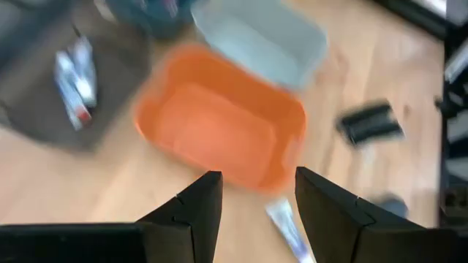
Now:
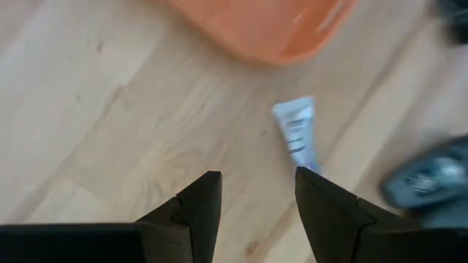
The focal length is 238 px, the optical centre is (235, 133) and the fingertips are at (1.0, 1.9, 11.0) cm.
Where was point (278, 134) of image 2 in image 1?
[274, 228]
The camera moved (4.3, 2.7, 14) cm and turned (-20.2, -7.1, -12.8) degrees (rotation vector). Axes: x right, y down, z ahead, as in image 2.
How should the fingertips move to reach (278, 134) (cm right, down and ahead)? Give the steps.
Match in image 1: (274, 228)
Lens distortion: small, but there's too little parallax to triangulate reliably
Estimated depth ≈ 22.6 cm
Right of the camera = (x - centre x) * depth / focal length = (278 - 235) * 22.6 / 238 = 4.1 cm
Down from the camera = (y - centre y) * depth / focal length = (134 - 133) * 22.6 / 238 = 0.1 cm
From the fingertips = (right, down, depth) - fingertips = (4.1, 0.1, 22.6) - (1.0, 1.9, 11.0) = (3.1, -1.8, 11.6) cm
Between the fingers? no
